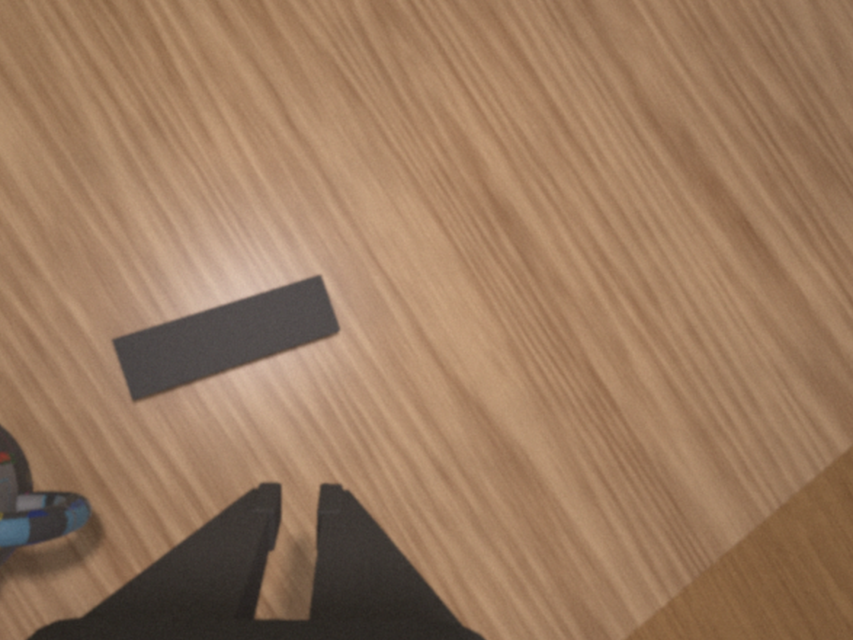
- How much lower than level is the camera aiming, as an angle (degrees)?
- 71 deg.
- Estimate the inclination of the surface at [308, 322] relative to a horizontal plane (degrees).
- 0 deg.
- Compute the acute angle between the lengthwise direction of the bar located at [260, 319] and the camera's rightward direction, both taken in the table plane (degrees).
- 21 deg.
